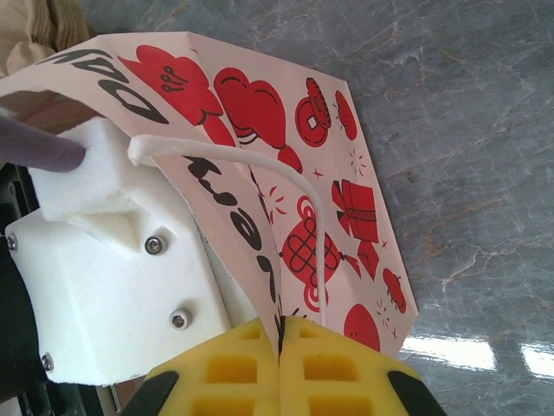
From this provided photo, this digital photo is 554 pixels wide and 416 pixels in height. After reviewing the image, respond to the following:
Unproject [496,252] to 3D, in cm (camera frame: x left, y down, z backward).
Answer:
(-16.8, 3.7, -26.1)

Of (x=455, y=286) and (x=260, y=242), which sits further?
(x=455, y=286)

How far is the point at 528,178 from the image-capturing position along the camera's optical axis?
0.823ft

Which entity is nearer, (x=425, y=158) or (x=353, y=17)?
(x=425, y=158)

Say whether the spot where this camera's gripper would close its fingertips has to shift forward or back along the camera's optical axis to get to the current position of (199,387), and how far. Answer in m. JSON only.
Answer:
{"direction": "back", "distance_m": 0.035}

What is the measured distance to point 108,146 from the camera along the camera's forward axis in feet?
0.237

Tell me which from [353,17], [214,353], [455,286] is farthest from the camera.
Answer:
[353,17]

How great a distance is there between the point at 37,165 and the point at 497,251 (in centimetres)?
29.4

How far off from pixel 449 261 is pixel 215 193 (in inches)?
9.88

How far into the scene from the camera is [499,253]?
26.0 cm

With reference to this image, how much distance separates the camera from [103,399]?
11.5cm

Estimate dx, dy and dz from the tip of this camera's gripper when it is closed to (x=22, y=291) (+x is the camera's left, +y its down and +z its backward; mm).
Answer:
(80, -9, -10)

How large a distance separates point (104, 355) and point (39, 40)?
0.401 m

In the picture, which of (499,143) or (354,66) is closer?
(499,143)

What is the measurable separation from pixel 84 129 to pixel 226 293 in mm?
51

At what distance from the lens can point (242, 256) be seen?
80 millimetres

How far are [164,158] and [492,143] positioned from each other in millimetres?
267

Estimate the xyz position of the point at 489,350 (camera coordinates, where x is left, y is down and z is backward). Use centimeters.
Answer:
(-16.5, 11.5, -26.5)

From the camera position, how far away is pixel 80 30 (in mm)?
393

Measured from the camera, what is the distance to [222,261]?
0.075m

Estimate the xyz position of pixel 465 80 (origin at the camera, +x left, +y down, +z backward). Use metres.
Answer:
(-0.147, -0.099, -0.267)

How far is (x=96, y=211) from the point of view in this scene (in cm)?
7.8

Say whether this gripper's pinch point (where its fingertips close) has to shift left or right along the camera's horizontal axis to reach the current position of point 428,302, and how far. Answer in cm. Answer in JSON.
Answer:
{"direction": "right", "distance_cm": 12.5}

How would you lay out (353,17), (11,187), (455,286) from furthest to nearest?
(353,17), (455,286), (11,187)

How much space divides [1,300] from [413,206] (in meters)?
0.273

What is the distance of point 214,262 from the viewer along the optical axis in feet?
0.289

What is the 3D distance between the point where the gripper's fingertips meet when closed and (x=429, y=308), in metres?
0.234
